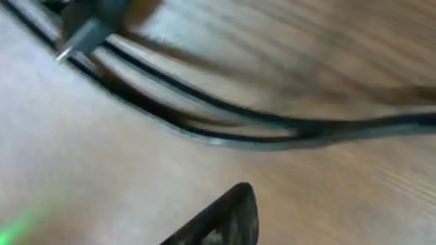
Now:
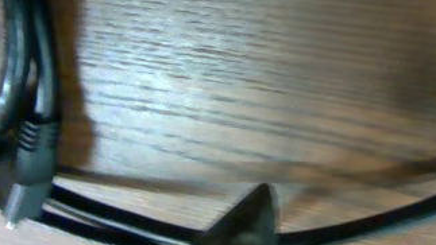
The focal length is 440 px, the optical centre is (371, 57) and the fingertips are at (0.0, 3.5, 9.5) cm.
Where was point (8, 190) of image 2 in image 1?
[81, 22]
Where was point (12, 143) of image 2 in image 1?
out of view
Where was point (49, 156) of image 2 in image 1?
[123, 6]
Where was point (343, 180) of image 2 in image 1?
[356, 90]
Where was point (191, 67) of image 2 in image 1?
out of view
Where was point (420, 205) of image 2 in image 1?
[410, 117]
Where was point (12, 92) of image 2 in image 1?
out of view
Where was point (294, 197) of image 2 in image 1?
[313, 97]
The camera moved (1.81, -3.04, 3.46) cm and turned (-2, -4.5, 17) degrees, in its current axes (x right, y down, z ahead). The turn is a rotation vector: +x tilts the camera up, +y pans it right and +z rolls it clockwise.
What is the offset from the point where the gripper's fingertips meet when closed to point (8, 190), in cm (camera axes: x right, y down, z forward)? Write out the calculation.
In image 1: (81, 22)
Lens distortion: small
Corrected for the turn = (81, 22) rotated by (2, 4.5, -17) degrees = (128, 86)
Disparity in x = 128 - 8 = 120 px
Pixels from centre = 128 - 371 = -243 px
Depth = (focal length × move right - pixels from centre × move ahead) / disparity = (440 × 1.81 - (-243) × 3.46) / 120 = (796.4 - (-840.78)) / 120 = 1637.18 / 120 = 13.6 cm
Right of the camera ≈ -11.4 cm
Down from the camera ≈ 4.2 cm
From the fingertips = (right, down, depth) - fingertips = (-11.4, 4.2, 13.6) - (0.0, 3.5, 9.5) = (-11.4, 0.7, 4.1) cm
Between the fingers? no
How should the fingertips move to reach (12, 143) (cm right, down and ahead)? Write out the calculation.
In image 1: out of view, so can't triangulate
Estimated depth ≈ 13.6 cm
Right of the camera = (x - centre x) × depth / focal length = (12 - 371) × 13.6 / 440 = -11.1 cm
Down from the camera = (y - centre y) × depth / focal length = (143 - 57) × 13.6 / 440 = 2.7 cm
From the fingertips = (right, down, depth) - fingertips = (-11.1, 2.7, 13.6) - (0.0, 3.5, 9.5) = (-11.1, -0.8, 4.1) cm
Between the fingers? no
